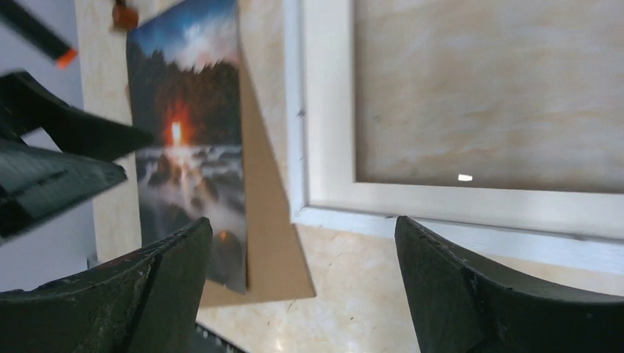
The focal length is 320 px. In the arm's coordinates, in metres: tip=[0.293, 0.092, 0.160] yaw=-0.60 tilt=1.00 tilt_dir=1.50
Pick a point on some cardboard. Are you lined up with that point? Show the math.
Cardboard: at (278, 272)
Going straight down, the gripper lands at: (409, 197)
Error right in the image ≈ -0.160 m
Error up in the image ≈ -0.102 m
Image right, in the arm's axes = (cos(yaw), sin(yaw)) = (cos(-0.60), sin(-0.60)) = (0.825, -0.565)
Image up, in the arm's axes = (-sin(yaw), cos(yaw)) = (0.565, 0.825)
Move = error right · image right + error up · image up = -0.160 · (0.825, -0.565) + (-0.102) · (0.565, 0.825) = (-0.190, 0.006) m
Target = tip + move = (0.293, 0.092) + (-0.190, 0.006) = (0.103, 0.098) m
Length of the move = √((-0.190)² + 0.006²) = 0.190 m
Lined up (within 0.02 m)? 0.190 ≥ 0.02, so no
